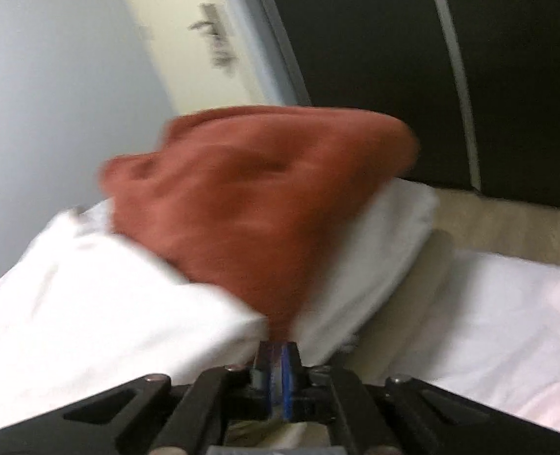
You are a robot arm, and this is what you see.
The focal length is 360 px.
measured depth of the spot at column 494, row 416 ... 5.9 centimeters
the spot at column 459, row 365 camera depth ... 28.5 centimeters
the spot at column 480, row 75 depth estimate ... 105.5 centimeters
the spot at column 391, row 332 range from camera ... 33.3 centimeters
